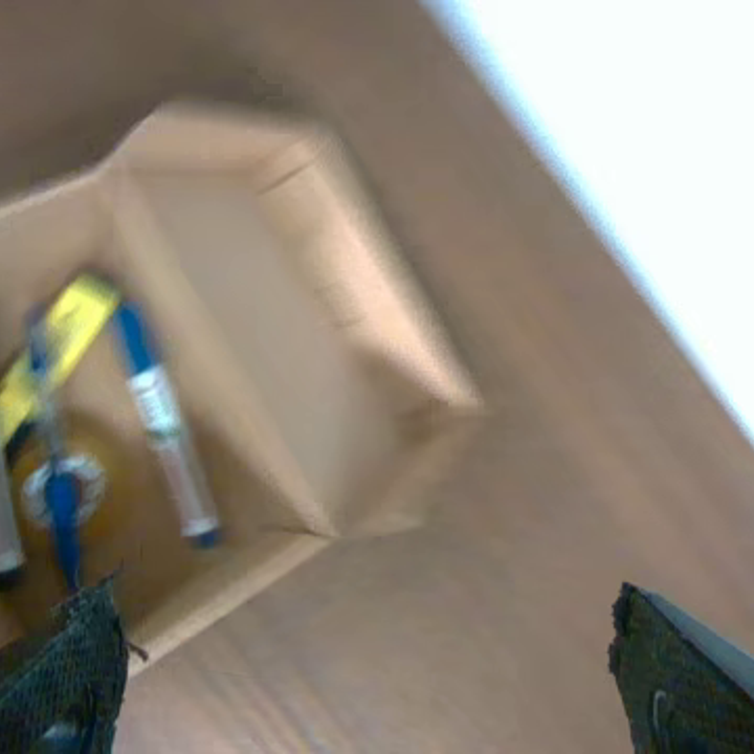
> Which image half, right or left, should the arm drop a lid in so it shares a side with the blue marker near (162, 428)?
left
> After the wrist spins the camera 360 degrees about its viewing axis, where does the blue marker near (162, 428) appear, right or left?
left
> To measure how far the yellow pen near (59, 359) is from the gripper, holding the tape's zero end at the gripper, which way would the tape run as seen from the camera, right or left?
left
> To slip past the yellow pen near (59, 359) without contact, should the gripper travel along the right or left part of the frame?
right
